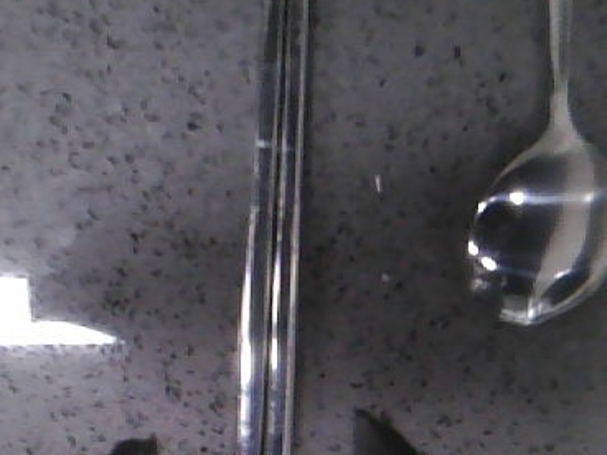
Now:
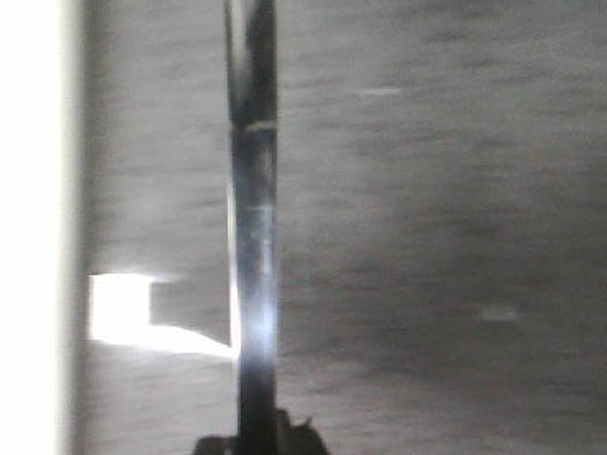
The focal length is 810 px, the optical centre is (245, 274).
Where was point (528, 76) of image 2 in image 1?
out of view
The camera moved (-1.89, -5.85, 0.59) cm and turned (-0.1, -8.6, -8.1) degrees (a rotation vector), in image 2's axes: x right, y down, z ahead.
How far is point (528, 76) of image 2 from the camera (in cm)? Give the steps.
Match in image 1: out of view, so can't triangulate
Depth by eye ~ 17.0 cm
